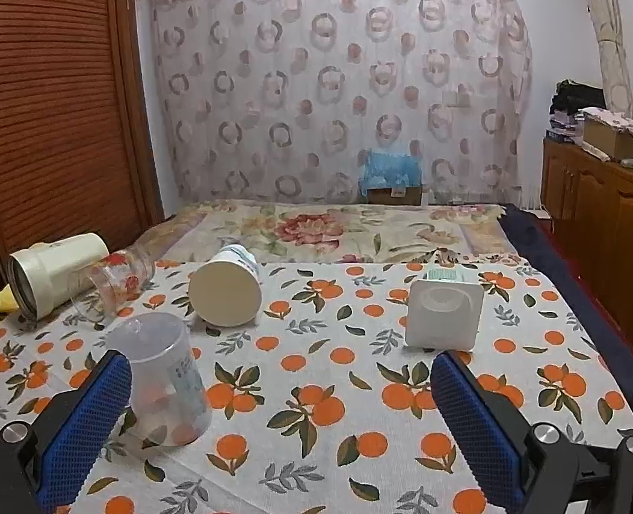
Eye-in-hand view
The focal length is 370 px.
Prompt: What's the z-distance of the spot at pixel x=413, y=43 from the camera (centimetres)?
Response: About 180.8 centimetres

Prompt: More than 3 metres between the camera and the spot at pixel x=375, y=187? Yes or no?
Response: No

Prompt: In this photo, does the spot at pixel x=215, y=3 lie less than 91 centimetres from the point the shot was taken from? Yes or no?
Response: No

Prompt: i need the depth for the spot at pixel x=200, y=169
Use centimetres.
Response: About 230.8 centimetres

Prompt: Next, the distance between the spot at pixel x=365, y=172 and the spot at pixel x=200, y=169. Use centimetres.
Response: About 106.4 centimetres

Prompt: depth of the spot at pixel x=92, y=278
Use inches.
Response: About 13.7 inches

